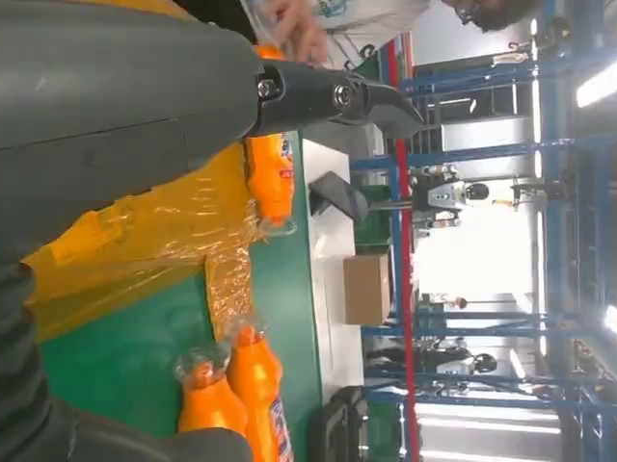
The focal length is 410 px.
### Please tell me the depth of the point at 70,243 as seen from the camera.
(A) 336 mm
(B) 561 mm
A

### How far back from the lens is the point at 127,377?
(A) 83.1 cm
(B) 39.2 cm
B

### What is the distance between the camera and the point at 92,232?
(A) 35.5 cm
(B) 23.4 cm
A

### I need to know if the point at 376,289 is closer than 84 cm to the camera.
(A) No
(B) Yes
A

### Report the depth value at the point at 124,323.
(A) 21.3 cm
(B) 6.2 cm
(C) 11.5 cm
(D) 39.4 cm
D

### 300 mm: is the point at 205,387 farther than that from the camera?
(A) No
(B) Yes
B

